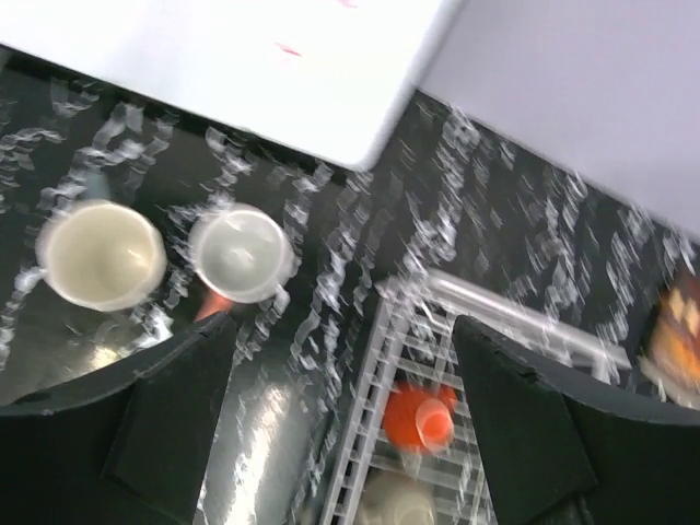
Operator: distance from camera to the spot at pixel (59, 266)? Reply in plain English.
Robot: From the lens, the spot at pixel (59, 266) is about 12.5 inches away.
Operator: At what distance from the camera does the spot at pixel (503, 493) appear? Reply in plain English.
Robot: Measured from the camera, the spot at pixel (503, 493) is 4.1 inches away.
Operator: checking depth order, the spot at pixel (54, 83) or the spot at pixel (556, 127) nearer the camera? Reply in plain English.
Robot: The spot at pixel (54, 83) and the spot at pixel (556, 127) differ in depth, and the closer of them is the spot at pixel (54, 83).
Operator: How far off is the spot at pixel (166, 253) from whoever took this picture? Reply in plain English.
Robot: Relative to the camera, the spot at pixel (166, 253) sits at a depth of 17.5 inches.
Operator: distance camera the spot at pixel (171, 426)
Reply in plain English.
Robot: The distance from the camera to the spot at pixel (171, 426) comes out to 3.8 inches.
